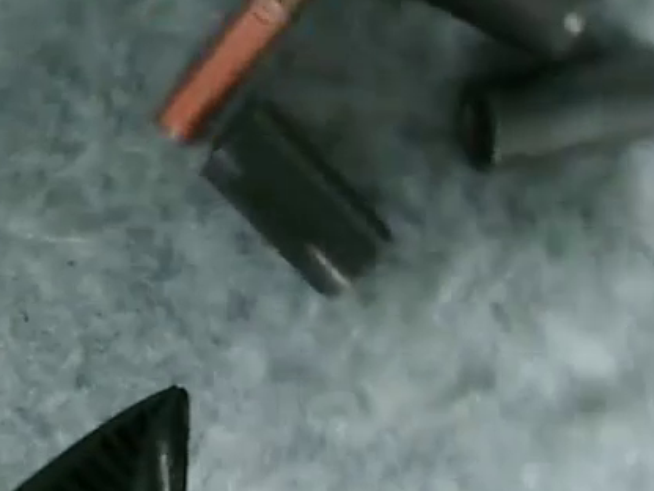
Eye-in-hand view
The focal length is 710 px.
If you measured the black sleeve at pixel (296, 199) with a tape, what would you get along its longest side?
[A] 0.16 m
[B] 0.08 m
[C] 0.04 m
[D] 0.02 m
[C] 0.04 m
What's the range from the camera to the black sleeve at pixel (296, 199)?
[A] 0.21 m
[B] 0.13 m
[B] 0.13 m
Distance of the copper bolt at pixel (264, 10) from the lens?
[A] 0.08 m
[B] 0.12 m
[B] 0.12 m
How far apart are the black sleeve at pixel (296, 199) and the copper bolt at pixel (264, 10) in real space, point to point?
[A] 0.02 m
[B] 0.06 m
[C] 0.01 m
[D] 0.03 m
[D] 0.03 m
